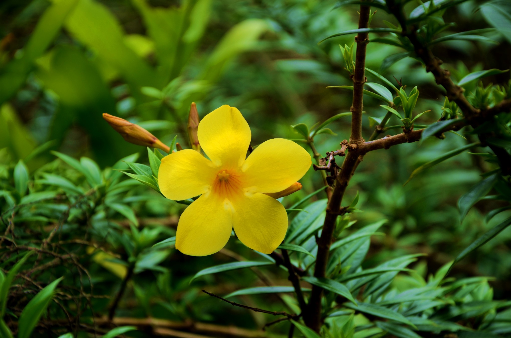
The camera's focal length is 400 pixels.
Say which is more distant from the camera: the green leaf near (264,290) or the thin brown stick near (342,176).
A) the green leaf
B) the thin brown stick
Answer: A
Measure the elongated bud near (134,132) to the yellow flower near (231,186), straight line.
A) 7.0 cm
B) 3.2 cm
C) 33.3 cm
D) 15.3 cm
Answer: A
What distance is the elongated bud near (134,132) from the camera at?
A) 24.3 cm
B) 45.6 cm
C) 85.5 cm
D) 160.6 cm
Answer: A
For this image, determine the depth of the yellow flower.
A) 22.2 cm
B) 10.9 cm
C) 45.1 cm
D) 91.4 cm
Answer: A
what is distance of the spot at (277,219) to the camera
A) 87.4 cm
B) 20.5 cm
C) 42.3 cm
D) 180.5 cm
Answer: B
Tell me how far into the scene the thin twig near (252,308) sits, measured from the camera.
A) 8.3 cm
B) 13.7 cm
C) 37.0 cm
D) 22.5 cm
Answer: D
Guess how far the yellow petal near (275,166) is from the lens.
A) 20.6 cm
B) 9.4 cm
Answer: A
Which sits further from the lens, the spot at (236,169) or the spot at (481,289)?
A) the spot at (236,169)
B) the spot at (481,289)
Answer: B
